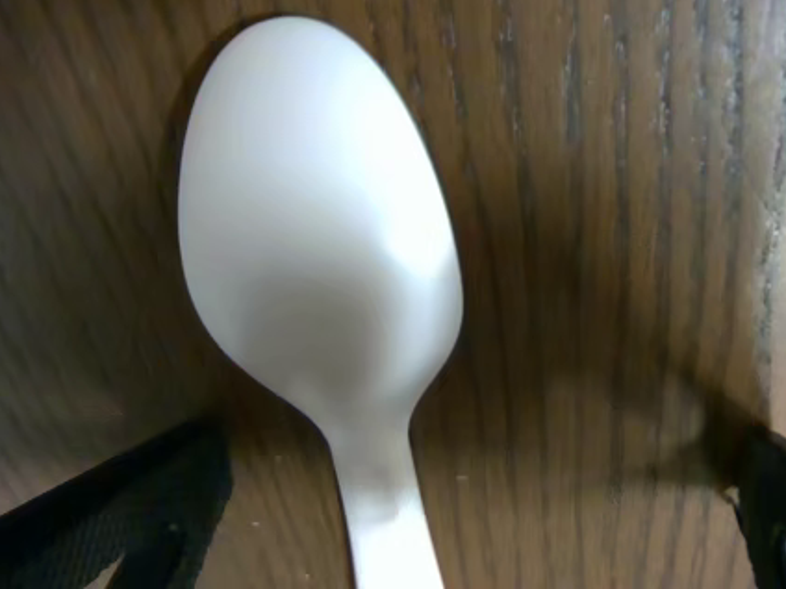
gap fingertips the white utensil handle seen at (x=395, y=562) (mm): 29
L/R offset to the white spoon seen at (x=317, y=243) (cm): 2.0 left
